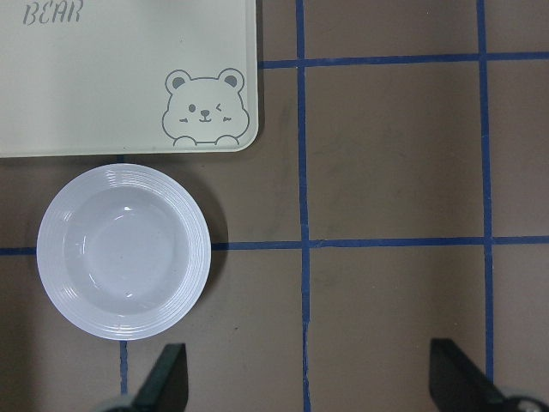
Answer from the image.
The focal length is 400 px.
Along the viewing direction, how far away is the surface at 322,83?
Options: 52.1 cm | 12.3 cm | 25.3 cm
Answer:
52.1 cm
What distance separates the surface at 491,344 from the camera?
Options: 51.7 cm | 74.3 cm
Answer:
51.7 cm
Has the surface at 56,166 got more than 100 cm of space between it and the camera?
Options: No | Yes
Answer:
No
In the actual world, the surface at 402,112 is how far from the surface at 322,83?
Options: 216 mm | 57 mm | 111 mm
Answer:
111 mm
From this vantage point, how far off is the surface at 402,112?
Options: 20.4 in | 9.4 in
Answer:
20.4 in
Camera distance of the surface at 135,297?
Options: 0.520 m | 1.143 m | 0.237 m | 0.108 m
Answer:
0.520 m
